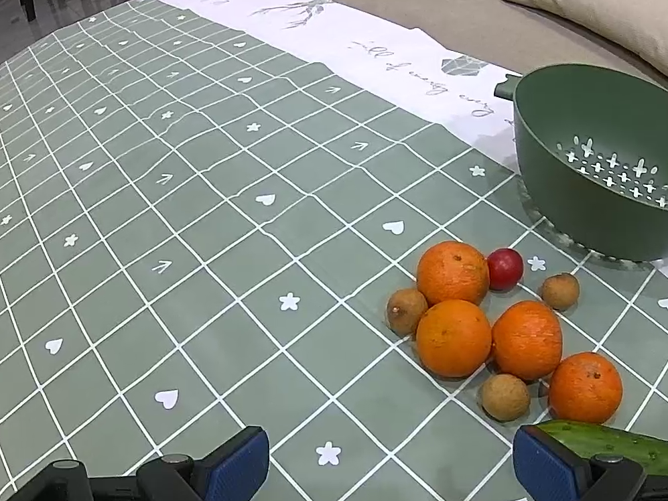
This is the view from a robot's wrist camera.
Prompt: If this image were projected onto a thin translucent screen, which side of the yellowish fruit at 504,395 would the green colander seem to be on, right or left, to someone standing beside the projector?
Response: right

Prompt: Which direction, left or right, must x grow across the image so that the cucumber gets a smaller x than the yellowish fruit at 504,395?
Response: left

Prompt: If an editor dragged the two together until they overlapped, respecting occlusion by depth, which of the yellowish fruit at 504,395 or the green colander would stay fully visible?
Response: the yellowish fruit

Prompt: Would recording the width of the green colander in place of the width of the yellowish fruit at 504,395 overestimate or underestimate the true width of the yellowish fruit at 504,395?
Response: overestimate

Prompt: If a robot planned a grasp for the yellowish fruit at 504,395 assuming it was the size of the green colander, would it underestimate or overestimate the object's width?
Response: overestimate

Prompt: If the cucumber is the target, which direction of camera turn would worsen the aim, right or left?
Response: left

